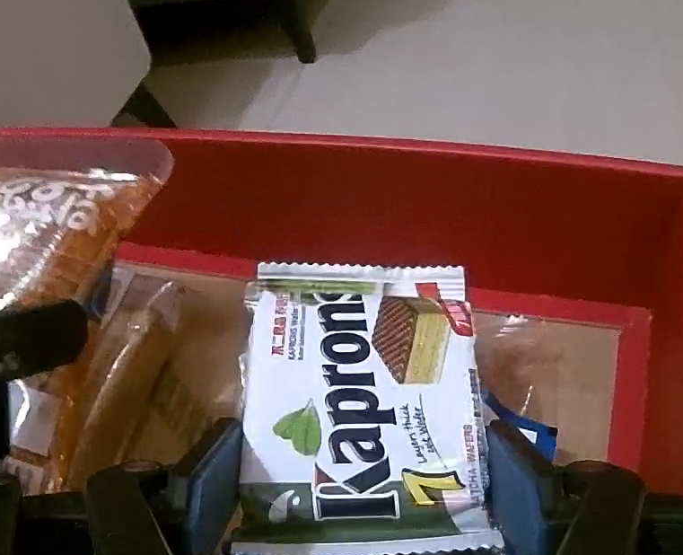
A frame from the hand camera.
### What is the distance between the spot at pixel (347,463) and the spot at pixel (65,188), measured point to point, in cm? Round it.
approx. 12 cm

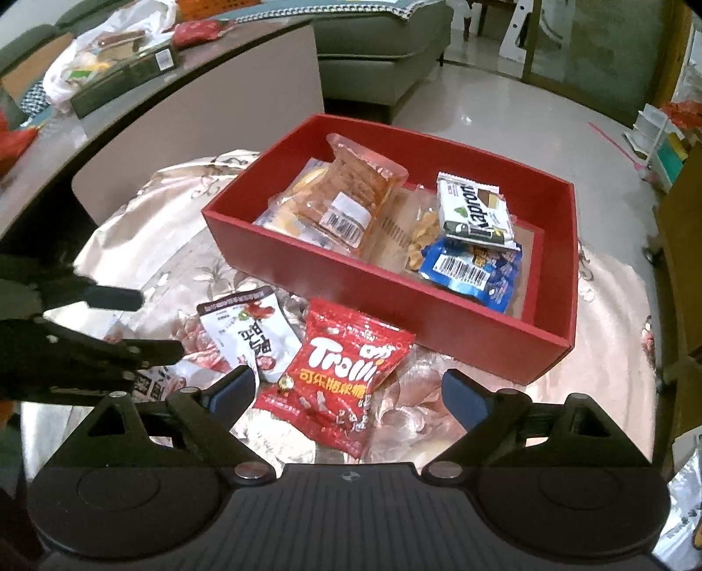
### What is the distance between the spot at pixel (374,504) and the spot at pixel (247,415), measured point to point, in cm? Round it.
approx. 19 cm

